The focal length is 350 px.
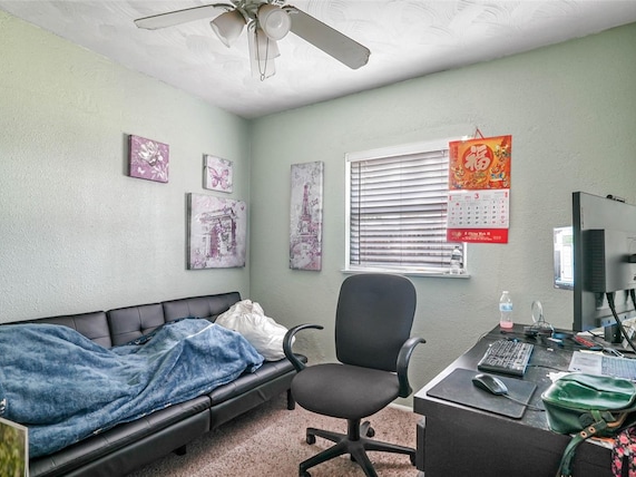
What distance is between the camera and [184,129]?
3.00 metres

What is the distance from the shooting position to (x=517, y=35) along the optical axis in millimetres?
2153

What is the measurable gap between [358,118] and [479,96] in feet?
3.12

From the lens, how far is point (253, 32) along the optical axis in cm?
166

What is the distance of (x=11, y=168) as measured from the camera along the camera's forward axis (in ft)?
6.65

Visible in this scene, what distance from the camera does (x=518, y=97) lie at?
2339 millimetres

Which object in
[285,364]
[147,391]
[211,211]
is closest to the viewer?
[147,391]

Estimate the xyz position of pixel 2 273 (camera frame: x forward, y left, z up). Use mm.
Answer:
(1987, 1813, -202)

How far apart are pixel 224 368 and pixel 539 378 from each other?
172 cm

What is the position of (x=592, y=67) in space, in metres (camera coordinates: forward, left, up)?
(2.13, -1.68, 1.05)

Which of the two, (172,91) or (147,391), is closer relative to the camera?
(147,391)

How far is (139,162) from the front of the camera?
2.64 meters

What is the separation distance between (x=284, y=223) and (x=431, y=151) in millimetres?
1487

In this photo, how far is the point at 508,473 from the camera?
0.95 meters

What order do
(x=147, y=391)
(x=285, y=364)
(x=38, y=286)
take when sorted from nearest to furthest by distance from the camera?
(x=147, y=391) < (x=38, y=286) < (x=285, y=364)

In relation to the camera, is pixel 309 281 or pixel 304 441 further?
pixel 309 281

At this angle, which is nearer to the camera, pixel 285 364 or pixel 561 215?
pixel 561 215

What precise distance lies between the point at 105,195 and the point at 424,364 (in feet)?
8.73

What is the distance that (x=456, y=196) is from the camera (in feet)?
8.35

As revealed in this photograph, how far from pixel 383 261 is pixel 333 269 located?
1.48 ft

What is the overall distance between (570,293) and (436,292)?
0.82 meters

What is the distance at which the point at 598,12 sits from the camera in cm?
195

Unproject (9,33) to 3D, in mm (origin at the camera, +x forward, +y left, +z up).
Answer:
(2007, 1792, 1186)
